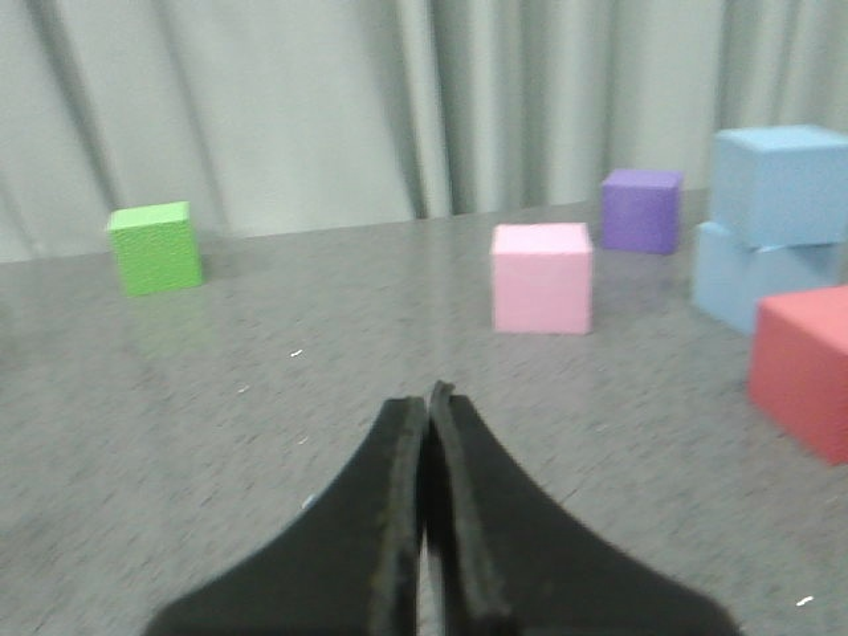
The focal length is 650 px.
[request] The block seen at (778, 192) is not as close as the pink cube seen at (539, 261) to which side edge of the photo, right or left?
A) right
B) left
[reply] B
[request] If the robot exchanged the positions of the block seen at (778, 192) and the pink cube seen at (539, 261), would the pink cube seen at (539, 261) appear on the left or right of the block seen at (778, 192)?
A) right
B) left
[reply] A
